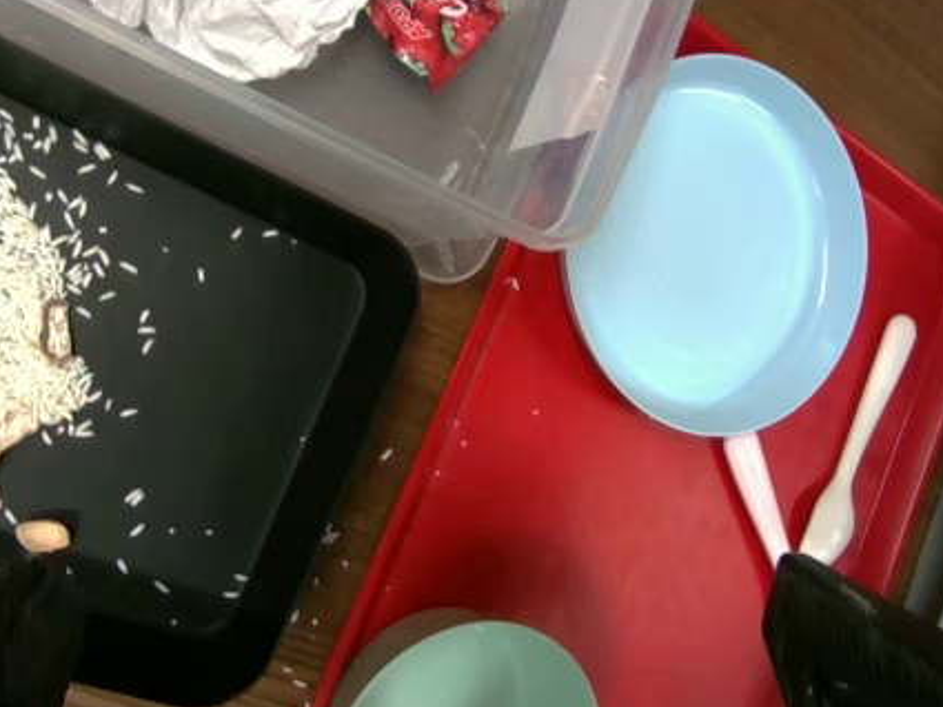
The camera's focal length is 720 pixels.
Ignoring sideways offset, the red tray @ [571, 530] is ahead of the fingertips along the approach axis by 20.0 centimetres.
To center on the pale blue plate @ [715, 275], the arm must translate right.
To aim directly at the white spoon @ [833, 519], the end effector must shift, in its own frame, down.
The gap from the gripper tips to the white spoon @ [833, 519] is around 38.2 centimetres.
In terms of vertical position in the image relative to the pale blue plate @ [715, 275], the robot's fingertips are further down.
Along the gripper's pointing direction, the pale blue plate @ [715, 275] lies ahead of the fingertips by 27.5 centimetres.
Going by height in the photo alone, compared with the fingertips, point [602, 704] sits lower.
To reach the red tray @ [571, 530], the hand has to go right.
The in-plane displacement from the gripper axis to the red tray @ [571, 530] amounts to 7.1 centimetres right and 16.4 centimetres down.
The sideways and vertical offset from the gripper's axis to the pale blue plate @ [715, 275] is 15.0 centimetres right and 6.2 centimetres down.
